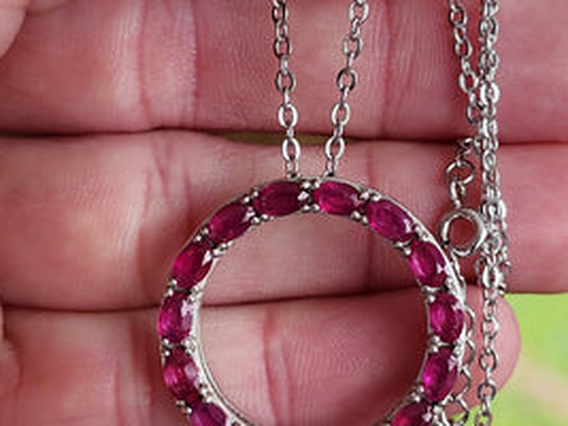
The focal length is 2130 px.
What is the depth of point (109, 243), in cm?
22.8
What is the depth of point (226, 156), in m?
0.23
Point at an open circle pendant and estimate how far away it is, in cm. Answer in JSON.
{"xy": [218, 403], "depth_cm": 21.6}
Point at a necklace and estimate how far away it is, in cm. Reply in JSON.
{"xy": [443, 307], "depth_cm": 21.0}
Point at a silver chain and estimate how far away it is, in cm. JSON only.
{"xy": [464, 241], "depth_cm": 22.3}
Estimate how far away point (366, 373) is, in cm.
22.5
